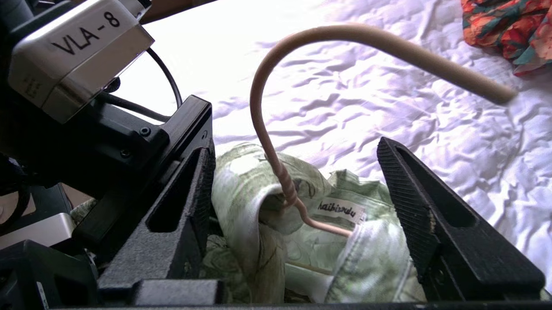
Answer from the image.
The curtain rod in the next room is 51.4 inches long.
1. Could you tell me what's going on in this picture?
A black robotic gripper with its jaws apart is positioned over a pale green patterned garment with a tan hook-shaped hanger, on a white quilted cover with a bright orange-red patterned cloth in the corner.
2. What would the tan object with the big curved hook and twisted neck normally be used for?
It looks like a clothes hanger, which is used for hanging up clothes.
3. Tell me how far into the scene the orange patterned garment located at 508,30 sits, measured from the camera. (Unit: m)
Somewhere near 0.643 m.
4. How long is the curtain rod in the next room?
The curtain rod in the next room is 51.4 inches long.
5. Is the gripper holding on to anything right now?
No clear grip; its jaws look open
